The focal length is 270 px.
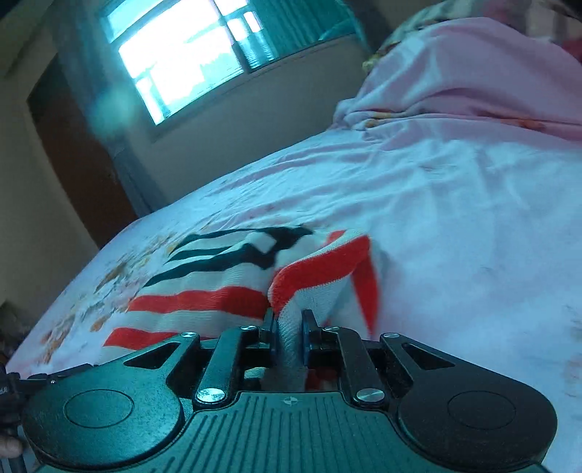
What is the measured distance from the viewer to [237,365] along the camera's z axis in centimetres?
7.2

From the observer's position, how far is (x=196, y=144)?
1619 millimetres

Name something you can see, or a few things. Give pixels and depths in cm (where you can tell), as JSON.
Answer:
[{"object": "bright window", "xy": [182, 55]}, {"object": "dark door", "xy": [80, 153], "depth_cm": 165.6}, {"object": "striped garment", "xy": [218, 277], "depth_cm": 15.8}, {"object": "bedsheet", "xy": [437, 218], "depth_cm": 20.1}]

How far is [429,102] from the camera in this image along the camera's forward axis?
359mm

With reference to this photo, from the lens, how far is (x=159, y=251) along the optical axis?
50.3 centimetres

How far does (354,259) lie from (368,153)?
30.8 centimetres

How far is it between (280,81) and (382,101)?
117.0cm

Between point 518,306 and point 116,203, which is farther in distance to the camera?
point 116,203

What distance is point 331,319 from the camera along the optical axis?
13.2 cm

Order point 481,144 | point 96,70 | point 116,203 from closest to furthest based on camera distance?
point 481,144, point 96,70, point 116,203

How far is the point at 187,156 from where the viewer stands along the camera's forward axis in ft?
5.46

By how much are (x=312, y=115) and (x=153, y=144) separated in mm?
1122

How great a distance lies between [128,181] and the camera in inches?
64.48

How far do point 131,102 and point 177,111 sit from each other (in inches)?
16.80

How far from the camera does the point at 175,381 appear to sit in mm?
64

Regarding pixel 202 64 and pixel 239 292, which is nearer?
pixel 239 292

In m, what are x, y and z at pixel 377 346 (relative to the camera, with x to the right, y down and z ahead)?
(0.029, 0.032, 0.085)

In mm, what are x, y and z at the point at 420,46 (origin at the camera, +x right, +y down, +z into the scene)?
(228, -365, 333)
